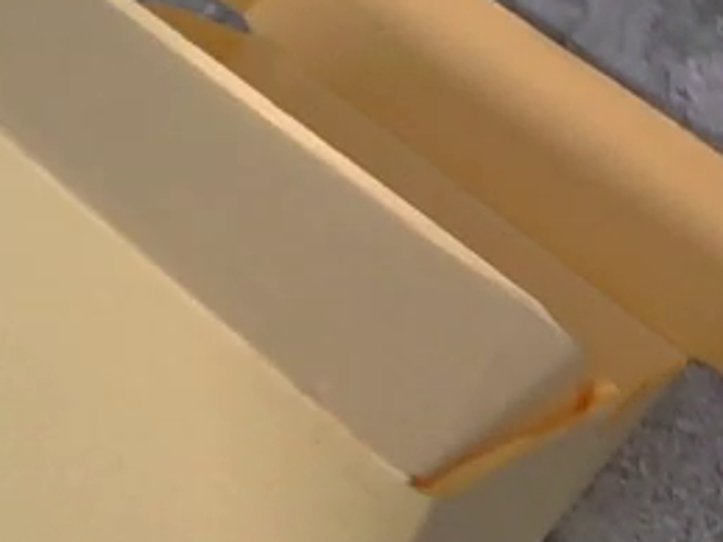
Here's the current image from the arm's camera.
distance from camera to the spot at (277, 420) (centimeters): 13.7
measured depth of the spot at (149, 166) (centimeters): 15.9
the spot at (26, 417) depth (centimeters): 17.6
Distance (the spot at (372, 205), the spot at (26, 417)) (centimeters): 6.3
